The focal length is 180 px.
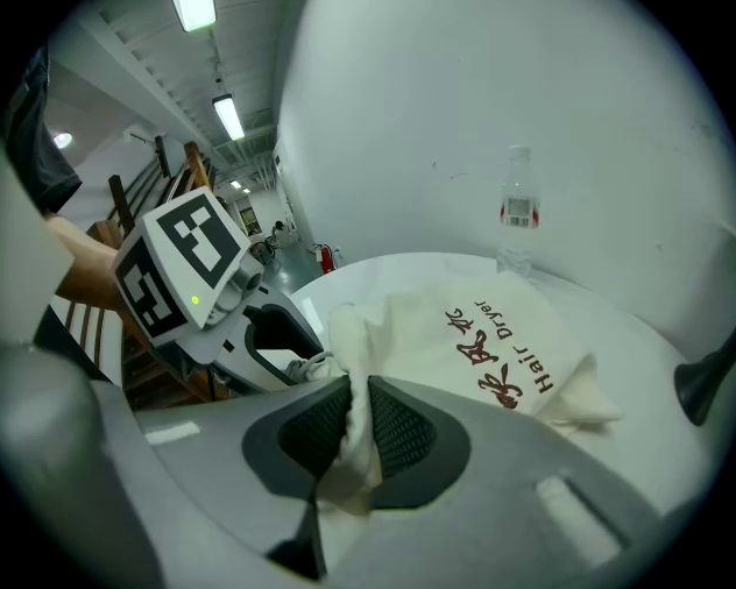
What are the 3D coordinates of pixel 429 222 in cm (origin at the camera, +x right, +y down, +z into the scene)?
(19.5, -22.7, 52.2)

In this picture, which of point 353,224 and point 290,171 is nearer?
point 353,224

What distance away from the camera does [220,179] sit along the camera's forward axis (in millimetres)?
2985

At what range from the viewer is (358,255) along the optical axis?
1.209 metres

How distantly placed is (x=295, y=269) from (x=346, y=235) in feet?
6.013

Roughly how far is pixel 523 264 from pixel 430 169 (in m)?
0.357

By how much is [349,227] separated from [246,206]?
159.64 inches

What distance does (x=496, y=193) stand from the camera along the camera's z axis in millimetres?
299

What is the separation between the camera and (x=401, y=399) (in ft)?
0.263

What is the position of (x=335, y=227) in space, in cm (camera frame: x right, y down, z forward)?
(-26.7, -56.0, 140.5)

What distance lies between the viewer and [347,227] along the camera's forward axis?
1174 mm

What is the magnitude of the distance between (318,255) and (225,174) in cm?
378.5

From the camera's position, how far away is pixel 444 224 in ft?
1.542

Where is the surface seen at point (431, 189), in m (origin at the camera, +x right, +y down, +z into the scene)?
(0.185, -0.304, 0.451)

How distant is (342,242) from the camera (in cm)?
140.3

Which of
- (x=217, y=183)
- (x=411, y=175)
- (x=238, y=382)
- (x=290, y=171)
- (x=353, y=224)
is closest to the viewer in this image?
(x=238, y=382)

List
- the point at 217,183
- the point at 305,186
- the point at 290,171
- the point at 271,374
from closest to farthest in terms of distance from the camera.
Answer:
1. the point at 271,374
2. the point at 305,186
3. the point at 290,171
4. the point at 217,183

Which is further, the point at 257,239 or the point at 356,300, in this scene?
the point at 257,239

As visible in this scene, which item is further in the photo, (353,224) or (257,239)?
(257,239)

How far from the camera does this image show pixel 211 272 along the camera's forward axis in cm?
8.8

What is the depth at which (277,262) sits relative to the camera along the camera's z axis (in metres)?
3.296

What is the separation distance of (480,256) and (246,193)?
4935 millimetres

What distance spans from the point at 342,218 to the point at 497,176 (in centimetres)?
105.2
